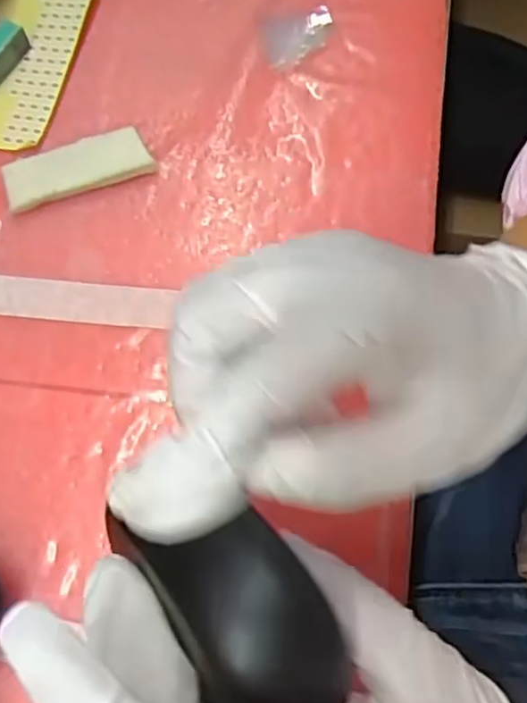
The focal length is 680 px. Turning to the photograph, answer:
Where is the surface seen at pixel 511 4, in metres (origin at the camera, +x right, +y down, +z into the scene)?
(0.228, -0.319, 0.629)

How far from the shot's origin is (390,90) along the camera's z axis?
0.35 meters

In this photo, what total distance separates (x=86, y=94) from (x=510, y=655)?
1.100ft

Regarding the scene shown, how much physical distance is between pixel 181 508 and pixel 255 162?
21.3cm

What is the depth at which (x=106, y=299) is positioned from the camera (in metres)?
0.31

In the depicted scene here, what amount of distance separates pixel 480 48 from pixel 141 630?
0.49 m

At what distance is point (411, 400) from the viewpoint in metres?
0.18

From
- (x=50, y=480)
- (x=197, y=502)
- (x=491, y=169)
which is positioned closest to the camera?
(x=197, y=502)

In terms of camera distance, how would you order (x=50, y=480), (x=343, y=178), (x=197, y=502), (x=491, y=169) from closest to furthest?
(x=197, y=502) < (x=50, y=480) < (x=343, y=178) < (x=491, y=169)

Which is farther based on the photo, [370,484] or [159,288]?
[159,288]

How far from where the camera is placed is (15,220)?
0.32 meters

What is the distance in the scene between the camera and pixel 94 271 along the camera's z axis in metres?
0.31

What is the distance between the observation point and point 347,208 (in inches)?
12.70

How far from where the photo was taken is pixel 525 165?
0.28 metres

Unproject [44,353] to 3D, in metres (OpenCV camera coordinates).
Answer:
(-0.098, 0.001, 0.301)

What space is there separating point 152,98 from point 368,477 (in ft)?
0.81

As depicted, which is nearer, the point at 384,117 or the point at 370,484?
the point at 370,484

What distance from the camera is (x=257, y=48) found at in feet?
1.14

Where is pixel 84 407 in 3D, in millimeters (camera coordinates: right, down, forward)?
(-77, 24, 291)

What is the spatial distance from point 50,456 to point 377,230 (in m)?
0.18

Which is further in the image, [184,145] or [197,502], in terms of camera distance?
[184,145]

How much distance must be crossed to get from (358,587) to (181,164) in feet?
0.73

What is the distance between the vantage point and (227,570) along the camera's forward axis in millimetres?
160
